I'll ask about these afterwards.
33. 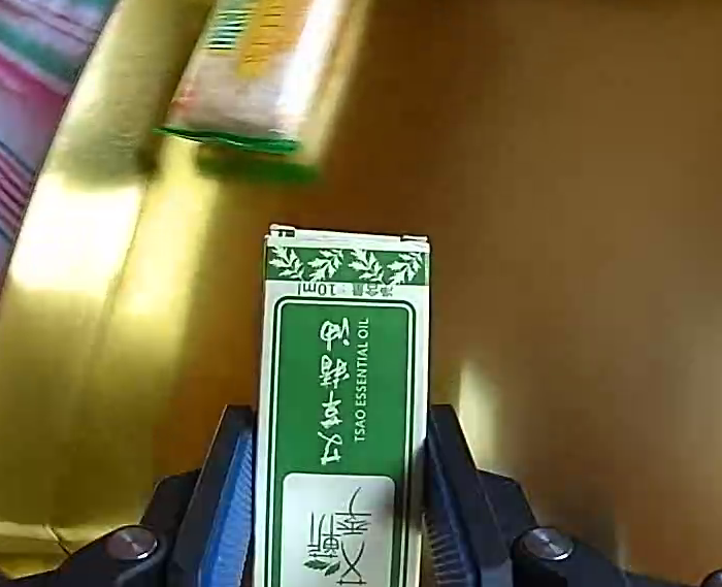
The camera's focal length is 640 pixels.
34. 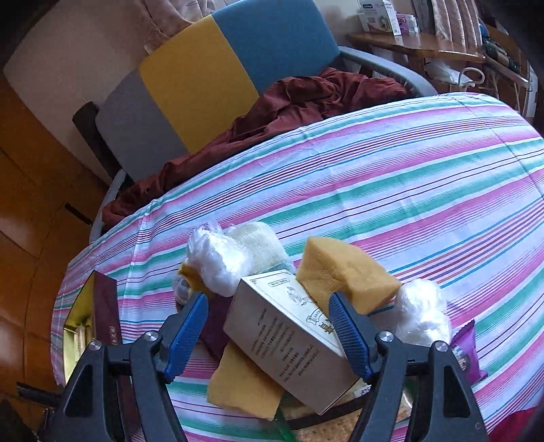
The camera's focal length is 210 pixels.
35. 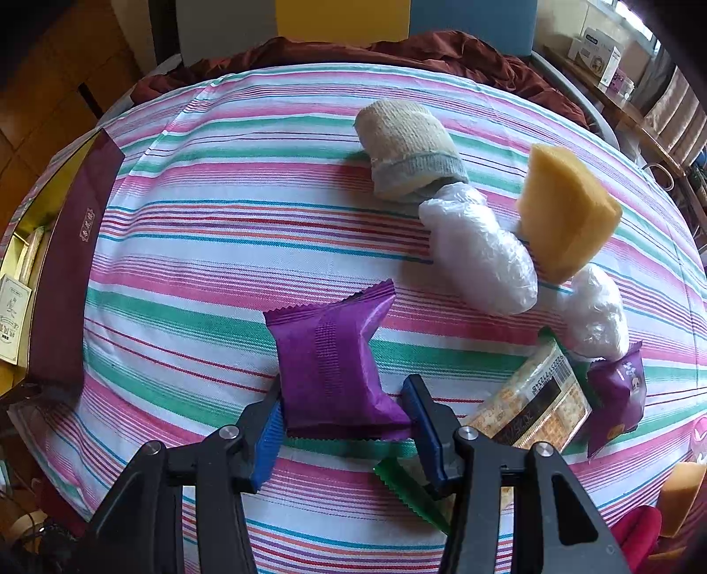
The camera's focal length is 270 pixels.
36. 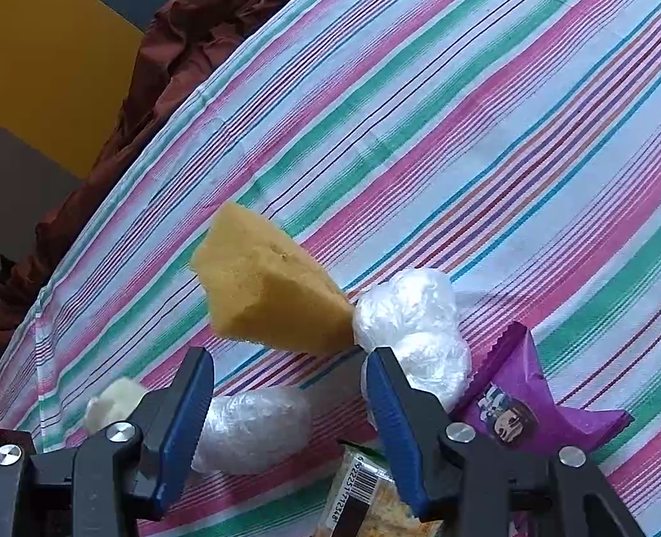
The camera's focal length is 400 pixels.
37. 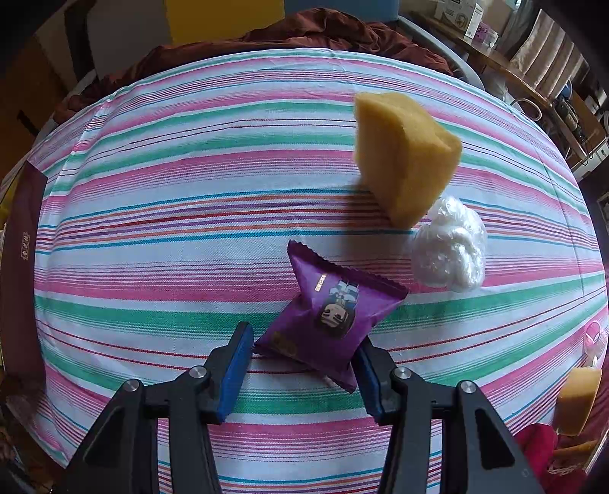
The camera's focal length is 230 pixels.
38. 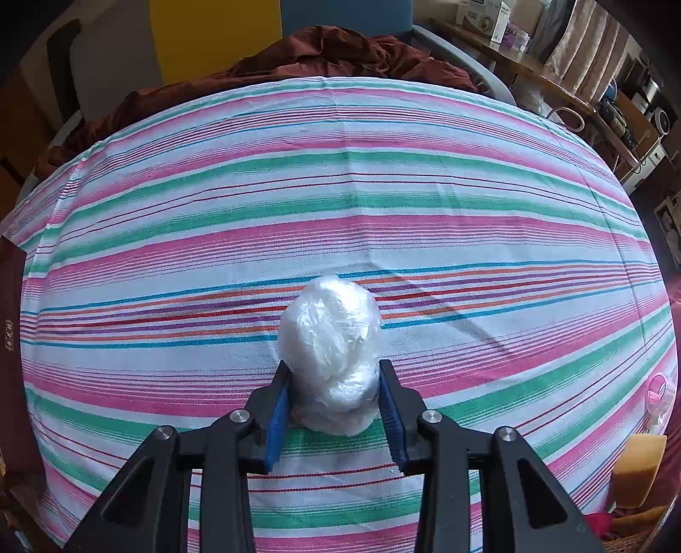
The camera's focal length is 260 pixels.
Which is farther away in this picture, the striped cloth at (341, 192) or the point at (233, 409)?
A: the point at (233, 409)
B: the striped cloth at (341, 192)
B
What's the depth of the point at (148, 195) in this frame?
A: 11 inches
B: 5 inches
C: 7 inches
C
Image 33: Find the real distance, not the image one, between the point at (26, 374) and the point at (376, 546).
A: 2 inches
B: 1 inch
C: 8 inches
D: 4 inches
D
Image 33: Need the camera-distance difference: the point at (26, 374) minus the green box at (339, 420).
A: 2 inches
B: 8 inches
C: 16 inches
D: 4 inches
A
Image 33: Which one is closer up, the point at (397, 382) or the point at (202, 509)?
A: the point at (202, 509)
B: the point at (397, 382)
A
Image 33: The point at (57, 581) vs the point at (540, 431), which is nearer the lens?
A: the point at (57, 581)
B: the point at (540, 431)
A
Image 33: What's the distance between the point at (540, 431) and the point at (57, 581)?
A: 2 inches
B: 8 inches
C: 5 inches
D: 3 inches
C
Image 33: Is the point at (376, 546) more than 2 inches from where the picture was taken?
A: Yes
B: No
A
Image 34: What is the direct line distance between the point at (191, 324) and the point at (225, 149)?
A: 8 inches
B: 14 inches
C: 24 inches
B
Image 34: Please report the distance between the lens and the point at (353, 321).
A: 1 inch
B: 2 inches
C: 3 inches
C
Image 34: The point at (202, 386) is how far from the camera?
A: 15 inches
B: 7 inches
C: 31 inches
B
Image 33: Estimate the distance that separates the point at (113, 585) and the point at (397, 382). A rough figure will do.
2 inches
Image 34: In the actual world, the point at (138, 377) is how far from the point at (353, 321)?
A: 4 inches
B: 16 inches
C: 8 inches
A
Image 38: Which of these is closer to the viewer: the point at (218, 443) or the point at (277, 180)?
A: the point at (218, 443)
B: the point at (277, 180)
A
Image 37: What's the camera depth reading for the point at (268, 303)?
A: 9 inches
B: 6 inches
B
